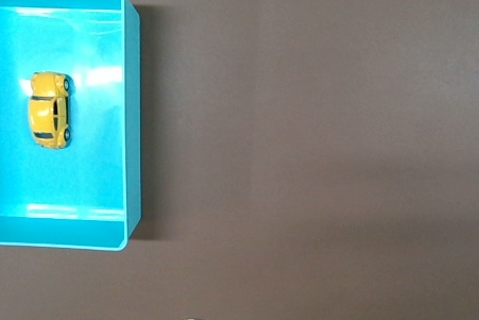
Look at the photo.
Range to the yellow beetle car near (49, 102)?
It's about 0.550m away.

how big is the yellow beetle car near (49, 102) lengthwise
Roughly 0.102m at its longest.

